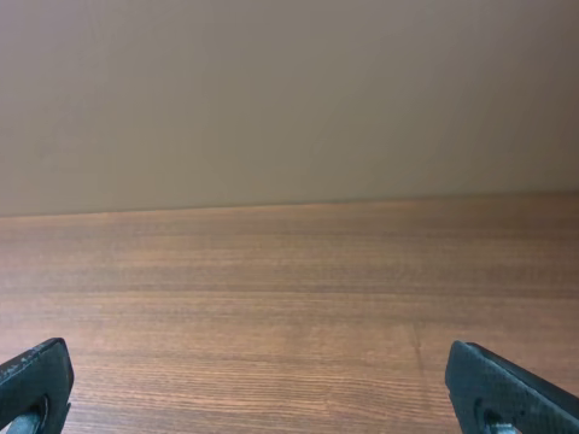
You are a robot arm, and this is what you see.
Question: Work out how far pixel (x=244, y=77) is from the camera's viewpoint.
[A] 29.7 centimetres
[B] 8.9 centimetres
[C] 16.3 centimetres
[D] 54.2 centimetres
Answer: D

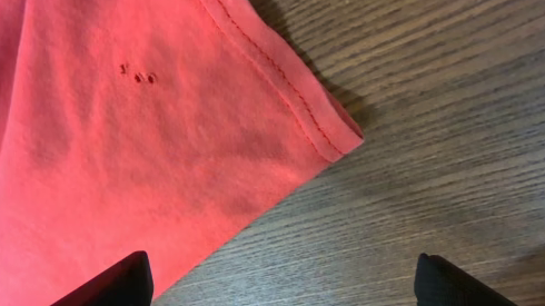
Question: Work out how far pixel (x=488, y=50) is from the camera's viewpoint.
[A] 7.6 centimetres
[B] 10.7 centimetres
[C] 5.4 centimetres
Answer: B

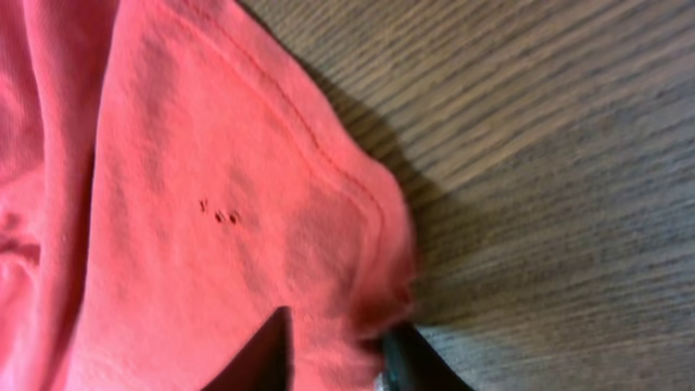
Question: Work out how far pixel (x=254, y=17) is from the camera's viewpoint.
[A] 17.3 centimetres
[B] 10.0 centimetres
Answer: B

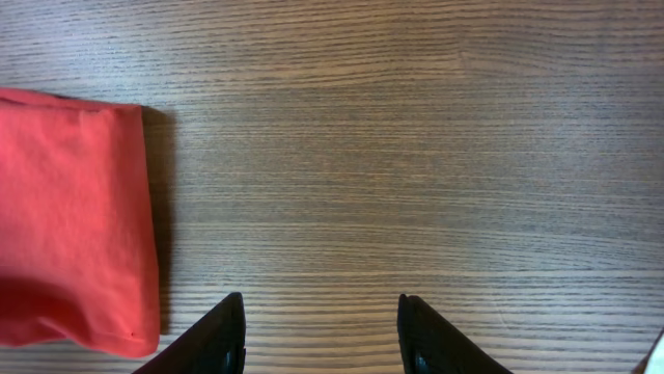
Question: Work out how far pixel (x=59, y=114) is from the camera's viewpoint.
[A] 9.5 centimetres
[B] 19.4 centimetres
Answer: B

